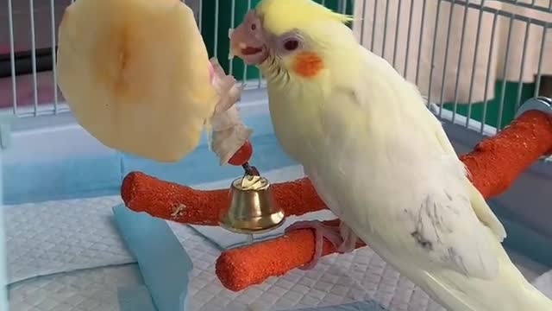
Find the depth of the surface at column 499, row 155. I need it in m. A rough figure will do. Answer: 0.69 metres
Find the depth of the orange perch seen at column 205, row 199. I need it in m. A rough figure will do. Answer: 0.65 metres
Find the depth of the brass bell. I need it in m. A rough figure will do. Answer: 0.62 metres
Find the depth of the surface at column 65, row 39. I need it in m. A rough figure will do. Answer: 0.53 metres
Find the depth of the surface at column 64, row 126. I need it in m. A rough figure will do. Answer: 0.84 metres
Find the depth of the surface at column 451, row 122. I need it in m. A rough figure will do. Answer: 0.87 metres
